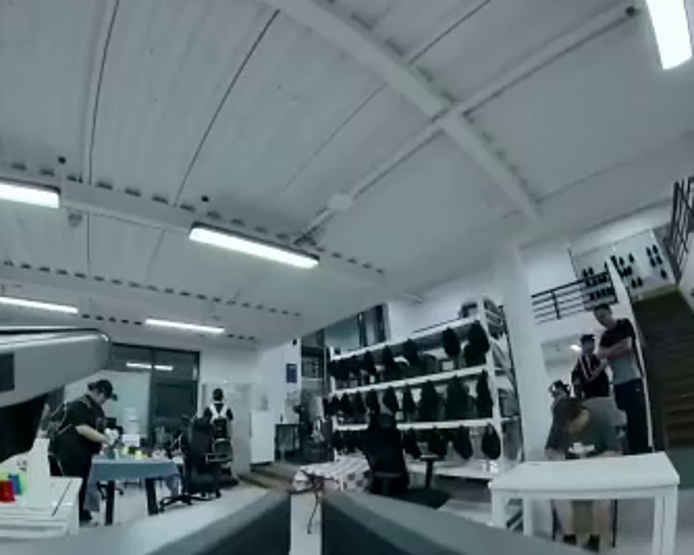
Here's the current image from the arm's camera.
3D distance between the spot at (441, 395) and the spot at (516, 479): 4.8 feet
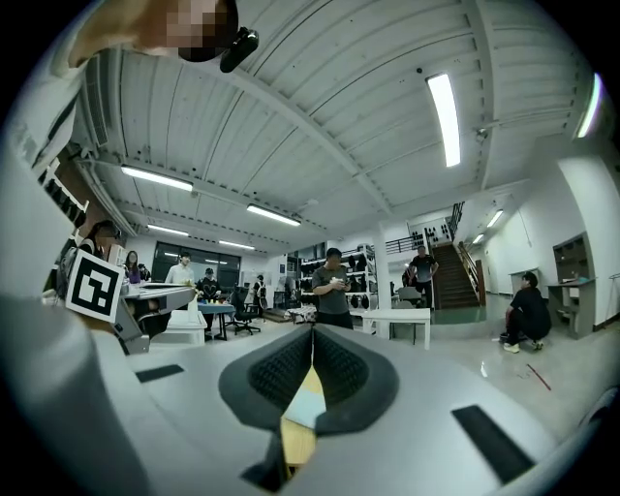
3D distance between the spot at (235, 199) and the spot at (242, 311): 9.1 feet
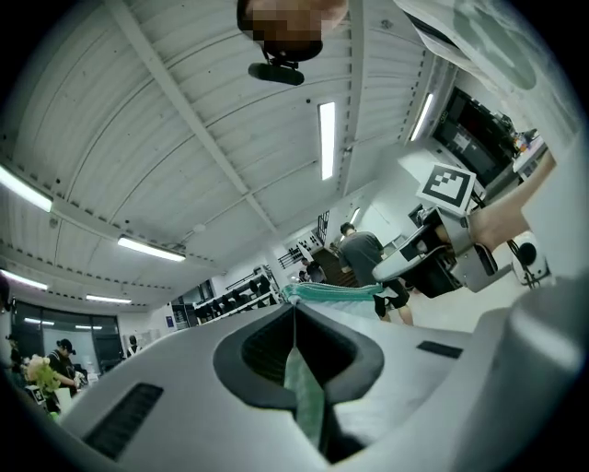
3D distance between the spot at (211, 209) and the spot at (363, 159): 11.5 feet
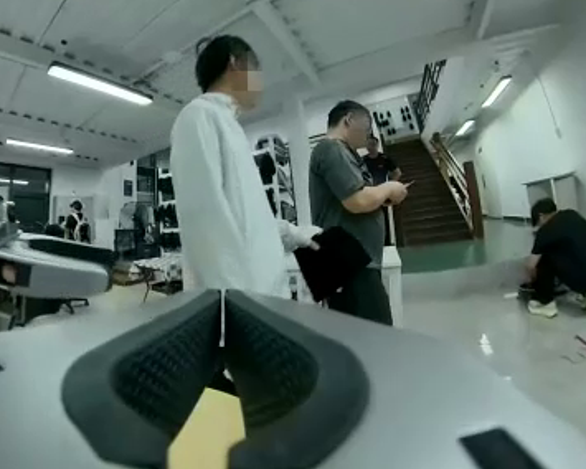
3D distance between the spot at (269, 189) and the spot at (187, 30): 6.2 feet
